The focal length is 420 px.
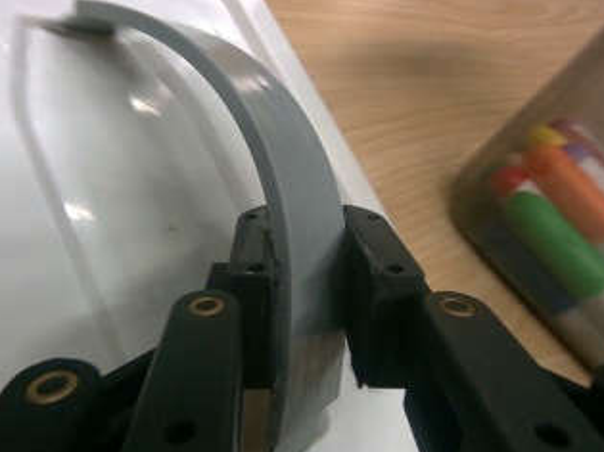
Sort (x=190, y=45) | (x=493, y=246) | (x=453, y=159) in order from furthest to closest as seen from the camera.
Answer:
(x=453, y=159), (x=493, y=246), (x=190, y=45)

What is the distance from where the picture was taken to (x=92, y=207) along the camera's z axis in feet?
0.453

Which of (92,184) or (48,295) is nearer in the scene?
(48,295)

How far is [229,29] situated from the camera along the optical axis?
0.686 ft

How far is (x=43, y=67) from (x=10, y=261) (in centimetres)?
8.2

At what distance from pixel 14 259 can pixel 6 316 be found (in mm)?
18

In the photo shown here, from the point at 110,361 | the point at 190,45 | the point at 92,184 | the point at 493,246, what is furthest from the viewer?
the point at 493,246

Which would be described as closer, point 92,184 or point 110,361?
point 110,361

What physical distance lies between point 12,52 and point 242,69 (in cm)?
11.7

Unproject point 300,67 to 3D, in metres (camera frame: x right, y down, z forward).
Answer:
(-0.002, -0.081, 0.215)

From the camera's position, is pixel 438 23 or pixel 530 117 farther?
pixel 438 23

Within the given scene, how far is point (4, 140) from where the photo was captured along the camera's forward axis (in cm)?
13.7

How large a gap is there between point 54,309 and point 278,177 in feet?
0.281

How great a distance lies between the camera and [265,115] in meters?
0.093

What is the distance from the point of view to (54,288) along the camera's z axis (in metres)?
0.122

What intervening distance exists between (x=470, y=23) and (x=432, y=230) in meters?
0.194

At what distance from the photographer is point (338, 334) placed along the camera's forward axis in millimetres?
95

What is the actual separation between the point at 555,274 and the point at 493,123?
0.364 ft

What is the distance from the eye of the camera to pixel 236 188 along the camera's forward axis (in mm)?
164

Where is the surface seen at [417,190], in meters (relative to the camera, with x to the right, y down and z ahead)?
(0.054, -0.017, 0.204)

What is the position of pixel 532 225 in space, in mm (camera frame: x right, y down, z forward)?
(95, 0, 181)

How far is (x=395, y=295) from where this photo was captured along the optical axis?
7.8 centimetres

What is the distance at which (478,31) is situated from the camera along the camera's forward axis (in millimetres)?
306
